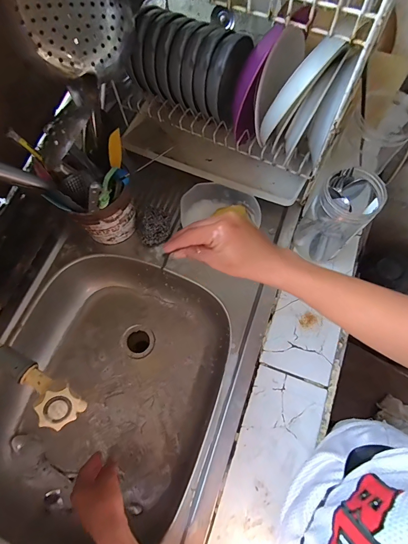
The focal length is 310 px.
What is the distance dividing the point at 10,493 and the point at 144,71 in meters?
0.764

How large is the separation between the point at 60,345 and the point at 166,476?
1.082 ft

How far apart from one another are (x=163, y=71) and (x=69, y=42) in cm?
19.4

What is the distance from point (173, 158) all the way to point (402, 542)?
26.22 inches

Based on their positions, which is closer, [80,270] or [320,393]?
[320,393]

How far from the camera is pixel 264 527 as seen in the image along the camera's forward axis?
454 millimetres

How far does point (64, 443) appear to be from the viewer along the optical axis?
1.946 feet

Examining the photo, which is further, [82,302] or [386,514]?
[82,302]

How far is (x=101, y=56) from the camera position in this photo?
0.410 metres

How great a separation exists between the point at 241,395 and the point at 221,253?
0.908ft

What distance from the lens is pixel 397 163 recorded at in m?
0.782

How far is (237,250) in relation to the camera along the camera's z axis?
1.132 ft

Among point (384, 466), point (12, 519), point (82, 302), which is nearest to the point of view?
point (384, 466)

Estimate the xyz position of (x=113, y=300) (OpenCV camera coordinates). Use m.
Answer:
(-0.198, 0.061, 0.681)

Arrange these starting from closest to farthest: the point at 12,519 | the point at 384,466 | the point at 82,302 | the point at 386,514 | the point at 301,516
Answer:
1. the point at 386,514
2. the point at 384,466
3. the point at 301,516
4. the point at 12,519
5. the point at 82,302

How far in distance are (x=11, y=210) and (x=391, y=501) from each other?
0.723m

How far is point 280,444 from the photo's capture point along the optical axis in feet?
1.608

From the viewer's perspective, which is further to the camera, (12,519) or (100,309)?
(100,309)

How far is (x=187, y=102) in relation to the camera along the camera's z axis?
22.81 inches

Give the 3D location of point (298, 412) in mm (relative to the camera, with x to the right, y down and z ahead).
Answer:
(153, 229, 507)

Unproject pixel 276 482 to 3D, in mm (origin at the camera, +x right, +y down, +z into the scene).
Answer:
(110, 319, 473)

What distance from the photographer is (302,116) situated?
0.512 metres

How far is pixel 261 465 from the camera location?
1.572ft
